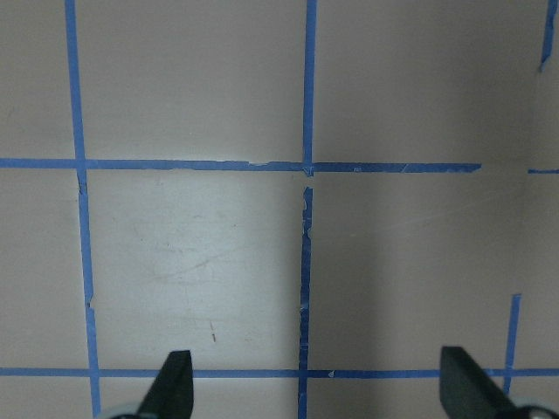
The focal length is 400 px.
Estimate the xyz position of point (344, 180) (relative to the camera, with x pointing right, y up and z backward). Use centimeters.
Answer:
(6.6, 3.1, -43.3)

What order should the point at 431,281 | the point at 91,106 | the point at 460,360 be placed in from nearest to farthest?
the point at 460,360
the point at 91,106
the point at 431,281

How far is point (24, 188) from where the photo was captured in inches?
16.91

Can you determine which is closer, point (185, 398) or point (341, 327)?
point (185, 398)

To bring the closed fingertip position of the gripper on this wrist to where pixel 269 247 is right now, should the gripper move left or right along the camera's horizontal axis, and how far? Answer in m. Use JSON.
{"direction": "left", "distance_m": 0.027}

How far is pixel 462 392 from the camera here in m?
0.127

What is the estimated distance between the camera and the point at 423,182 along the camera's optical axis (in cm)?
43.5

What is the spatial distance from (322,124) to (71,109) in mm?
261

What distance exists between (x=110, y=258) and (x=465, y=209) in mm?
393

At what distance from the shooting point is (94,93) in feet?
1.359

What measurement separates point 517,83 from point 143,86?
15.20 inches

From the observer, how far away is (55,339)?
459 mm

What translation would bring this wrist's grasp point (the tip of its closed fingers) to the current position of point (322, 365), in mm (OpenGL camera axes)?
(34, -124, -309)

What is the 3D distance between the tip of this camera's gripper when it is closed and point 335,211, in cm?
28.7

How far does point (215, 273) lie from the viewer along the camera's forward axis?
449 mm

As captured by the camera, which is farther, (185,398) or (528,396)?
(528,396)

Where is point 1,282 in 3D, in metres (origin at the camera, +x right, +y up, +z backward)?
(-0.313, -0.082, -0.447)

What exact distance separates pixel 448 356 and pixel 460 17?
0.382 metres

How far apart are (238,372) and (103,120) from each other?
317 millimetres

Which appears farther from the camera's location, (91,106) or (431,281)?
(431,281)

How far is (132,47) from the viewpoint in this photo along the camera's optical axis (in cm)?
40.7

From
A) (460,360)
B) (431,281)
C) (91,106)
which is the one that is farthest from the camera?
(431,281)

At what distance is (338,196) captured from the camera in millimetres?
436

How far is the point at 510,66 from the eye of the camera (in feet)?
1.362

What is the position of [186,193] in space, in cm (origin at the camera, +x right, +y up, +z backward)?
(-10.4, 1.7, -43.3)

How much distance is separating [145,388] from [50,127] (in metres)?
0.309

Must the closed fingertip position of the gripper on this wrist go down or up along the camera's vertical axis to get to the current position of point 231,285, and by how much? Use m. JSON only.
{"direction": "down", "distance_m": 0.027}
